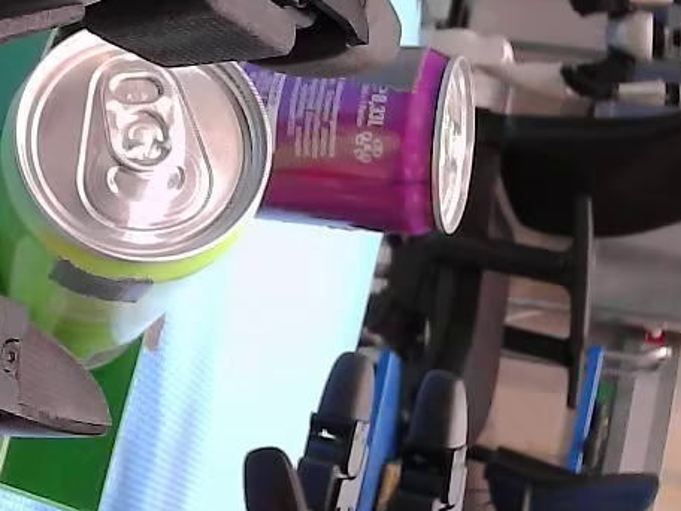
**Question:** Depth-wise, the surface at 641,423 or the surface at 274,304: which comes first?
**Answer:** It's the surface at 274,304.

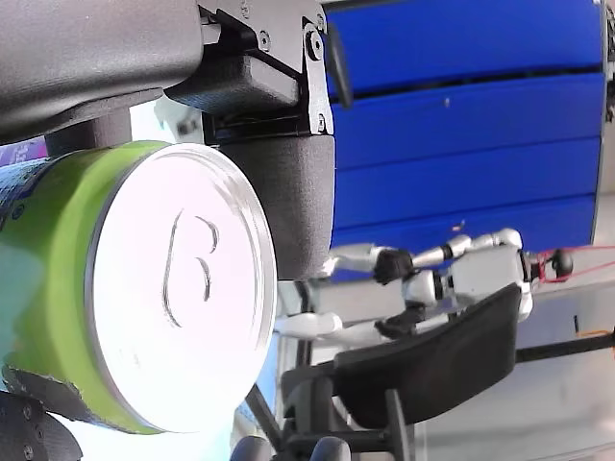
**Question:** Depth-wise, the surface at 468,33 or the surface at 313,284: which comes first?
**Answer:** It's the surface at 468,33.

